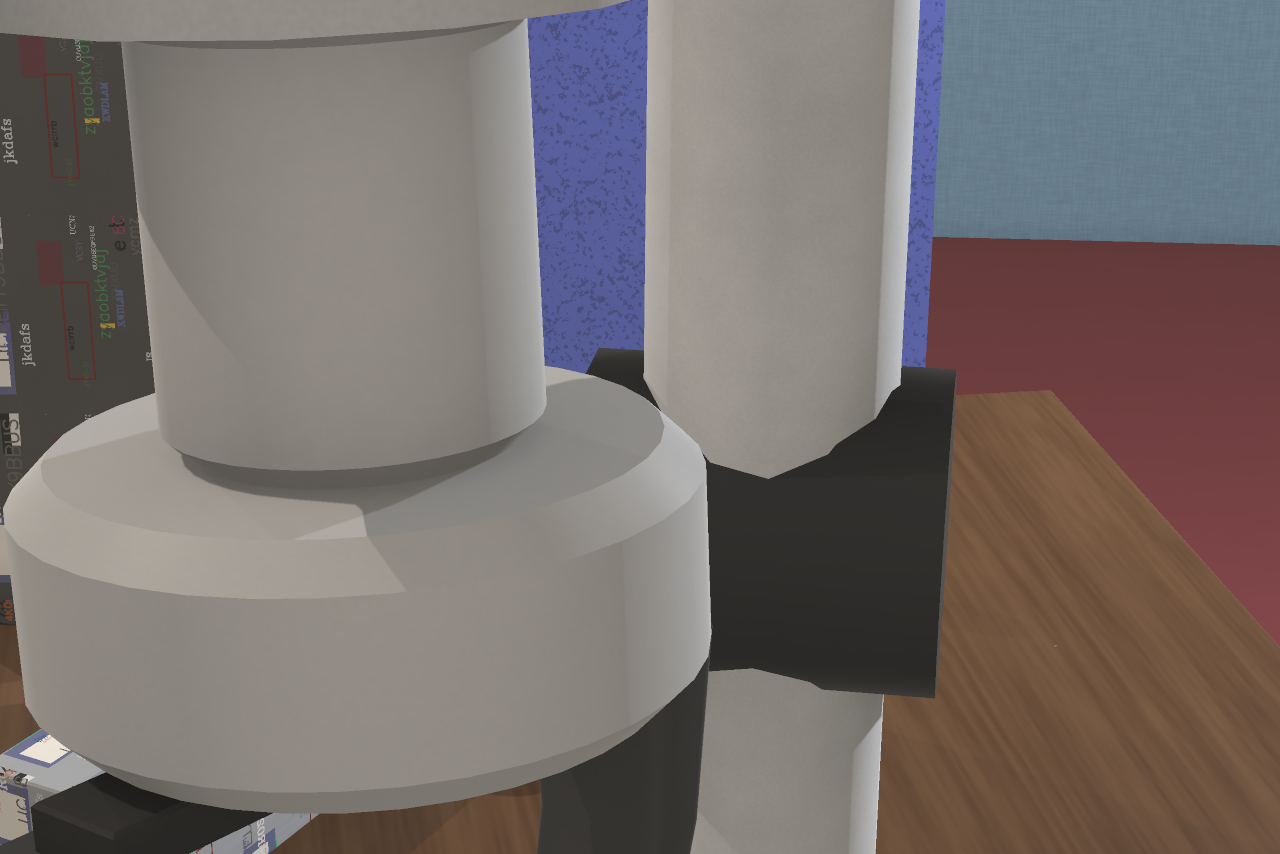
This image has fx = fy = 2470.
How much distance separates the camera from the surface at (1068,493) (mm)?
Answer:
Approximately 1250 millimeters
How far does the surface at (67,785) lie from the point of view of this shot (mm)?
Answer:
Approximately 814 millimeters
Between the surface at (135,357) and the surface at (828,711), which is further from where the shot was taken?
Answer:
The surface at (135,357)
